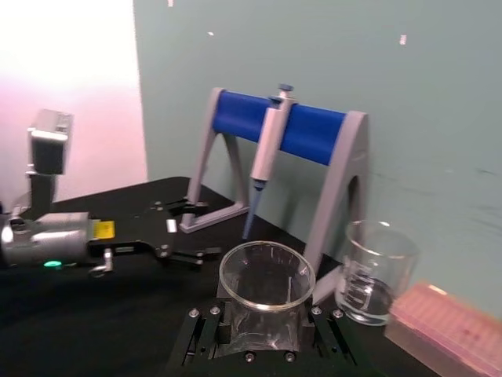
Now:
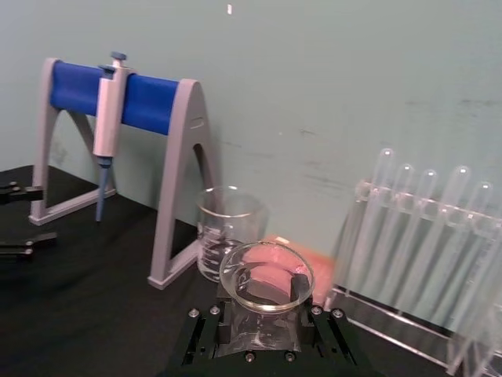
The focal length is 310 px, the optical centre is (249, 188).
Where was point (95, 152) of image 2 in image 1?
[253, 175]
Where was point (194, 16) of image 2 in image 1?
[359, 48]
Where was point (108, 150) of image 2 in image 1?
[265, 174]
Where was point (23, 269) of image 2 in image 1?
[178, 272]
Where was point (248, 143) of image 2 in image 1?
[404, 178]
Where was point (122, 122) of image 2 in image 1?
[280, 148]
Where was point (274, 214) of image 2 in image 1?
[427, 257]
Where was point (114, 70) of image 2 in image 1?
[281, 100]
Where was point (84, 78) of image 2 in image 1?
[248, 107]
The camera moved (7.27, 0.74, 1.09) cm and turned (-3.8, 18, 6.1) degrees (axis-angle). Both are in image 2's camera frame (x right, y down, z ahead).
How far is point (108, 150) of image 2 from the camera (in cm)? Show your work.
In image 1: (265, 174)
Lens distortion: small
With the camera's turn undone = (265, 174) rotated by (3.8, -18, -6.1) degrees = (163, 156)
Shift in x = 163 - 108 = 55 px
Pixels from centre = 163 - 249 = -86 px
Depth = (focal length × move right - pixels from centre × move ahead) / shift = (310 × 7.27 - (-86) × 1.09) / 55 = (2253.7 - (-93.74)) / 55 = 2347.44 / 55 = 42.7 cm
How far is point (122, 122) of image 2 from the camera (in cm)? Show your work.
In image 1: (280, 148)
Lens distortion: small
With the camera's turn undone = (280, 148) rotated by (3.8, -18, -6.1) degrees = (176, 128)
Shift in x = 176 - 122 = 54 px
Pixels from centre = 176 - 249 = -73 px
Depth = (focal length × move right - pixels from centre × move ahead) / shift = (310 × 7.27 - (-73) × 1.09) / 54 = (2253.7 - (-79.57)) / 54 = 2333.27 / 54 = 43.2 cm
